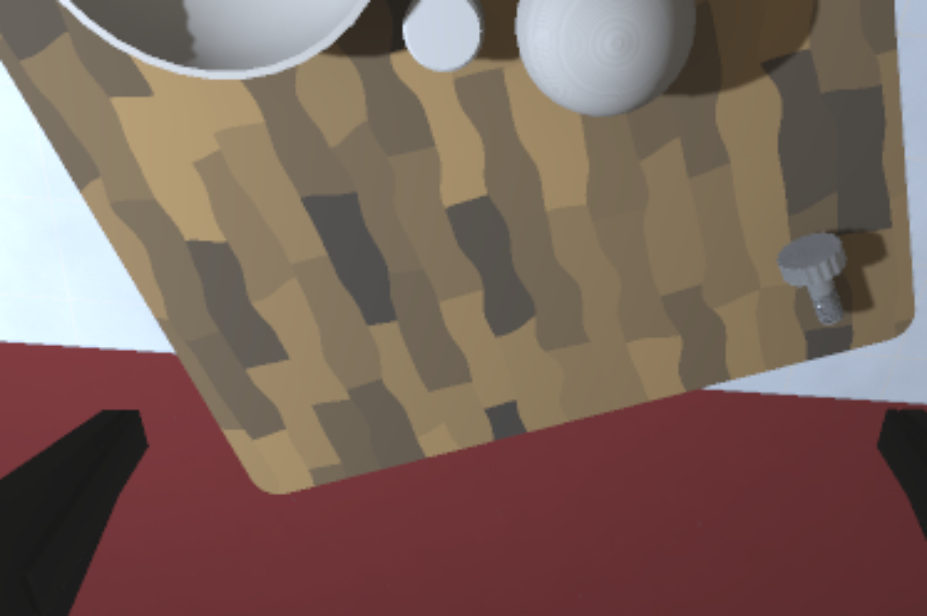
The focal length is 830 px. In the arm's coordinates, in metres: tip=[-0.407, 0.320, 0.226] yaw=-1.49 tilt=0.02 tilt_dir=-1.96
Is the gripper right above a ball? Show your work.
Ball: at (605, 21)
Going straight down, the gripper lands at: (494, 24)
Gap right in the image ~ 0.037 m
Gap up in the image ~ 0.013 m
Image right, in the arm's axes = (cos(yaw), sin(yaw)) = (cos(-1.49), sin(-1.49)) = (0.081, -0.997)
Image up, in the arm's axes = (-sin(yaw), cos(yaw)) = (0.997, 0.081)
Move = gap right * image right + gap up * image up = 0.037 * (0.081, -0.997) + 0.013 * (0.997, 0.081) = (0.016, -0.036) m
New position = tip + move = (-0.407, 0.320) + (0.016, -0.036) = (-0.391, 0.284) m
Length of the move = sqrt(0.016**2 + (-0.036)**2) = 0.039 m
Lined up (within 0.02 m)? 0.039 >= 0.02, so no
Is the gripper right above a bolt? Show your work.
Bolt: at (816, 271)
Going straight down, the gripper lands at: (494, 24)
Gap right in the image ~ 0.142 m
Gap up in the image ~ -0.101 m
Image right, in the arm's axes = (cos(yaw), sin(yaw)) = (cos(-1.49), sin(-1.49)) = (0.081, -0.997)
Image up, in the arm's axes = (-sin(yaw), cos(yaw)) = (0.997, 0.081)
Move = gap right * image right + gap up * image up = 0.142 * (0.081, -0.997) + (-0.101) * (0.997, 0.081) = (-0.089, -0.150) m
New position = tip + move = (-0.407, 0.320) + (-0.089, -0.150) = (-0.496, 0.170) m
Length of the move = sqrt((-0.089)**2 + (-0.150)**2) = 0.174 m
Lined up (within 0.02 m)? 0.174 >= 0.02, so no
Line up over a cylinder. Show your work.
Cylinder: at (443, 26)
Going straight down, the gripper lands at: (494, 24)
Gap right in the image ~ -0.020 m
Gap up in the image ~ 0.004 m
Image right, in the arm's axes = (cos(yaw), sin(yaw)) = (cos(-1.49), sin(-1.49)) = (0.081, -0.997)
Image up, in the arm's axes = (-sin(yaw), cos(yaw)) = (0.997, 0.081)
Move = gap right * image right + gap up * image up = -0.020 * (0.081, -0.997) + 0.004 * (0.997, 0.081) = (0.002, 0.020) m
New position = tip + move = (-0.407, 0.320) + (0.002, 0.020) = (-0.405, 0.340) m
Length of the move = sqrt(0.002**2 + 0.020**2) = 0.02010 m
Lined up before the move (within 0.02 m)? 0.02010 >= 0.02, so no
